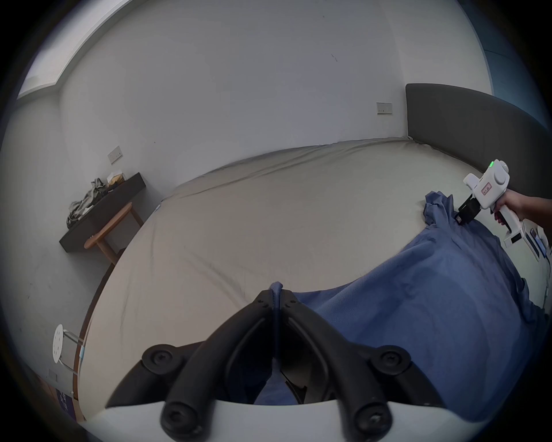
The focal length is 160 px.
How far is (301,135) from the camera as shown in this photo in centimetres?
101.4

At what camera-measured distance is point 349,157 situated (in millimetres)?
762

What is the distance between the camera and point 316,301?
24.7 cm

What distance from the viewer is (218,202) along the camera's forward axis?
647 millimetres

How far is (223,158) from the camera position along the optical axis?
1.044 meters

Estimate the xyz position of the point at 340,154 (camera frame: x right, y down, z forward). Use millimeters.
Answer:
(353, -367, 807)

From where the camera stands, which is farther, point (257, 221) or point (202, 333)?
point (257, 221)

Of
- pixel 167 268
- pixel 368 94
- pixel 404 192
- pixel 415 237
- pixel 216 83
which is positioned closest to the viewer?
pixel 415 237

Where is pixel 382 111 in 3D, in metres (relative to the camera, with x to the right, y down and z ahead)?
(0.841, -0.875, 0.917)

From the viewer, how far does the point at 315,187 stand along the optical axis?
564 mm

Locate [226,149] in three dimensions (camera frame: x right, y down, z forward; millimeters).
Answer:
(-342, -490, 1012)

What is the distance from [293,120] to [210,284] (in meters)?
1.056

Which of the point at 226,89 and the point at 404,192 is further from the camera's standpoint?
the point at 226,89

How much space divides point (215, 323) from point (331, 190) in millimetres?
497

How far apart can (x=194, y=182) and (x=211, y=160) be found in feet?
0.649

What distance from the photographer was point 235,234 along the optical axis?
0.447m

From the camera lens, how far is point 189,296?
0.992ft

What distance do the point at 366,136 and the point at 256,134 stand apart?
83.8 cm

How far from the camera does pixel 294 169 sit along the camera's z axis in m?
0.755

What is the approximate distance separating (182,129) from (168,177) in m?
0.387

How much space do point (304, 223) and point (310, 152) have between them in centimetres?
66.3

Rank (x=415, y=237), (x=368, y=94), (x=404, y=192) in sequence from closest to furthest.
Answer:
1. (x=415, y=237)
2. (x=404, y=192)
3. (x=368, y=94)
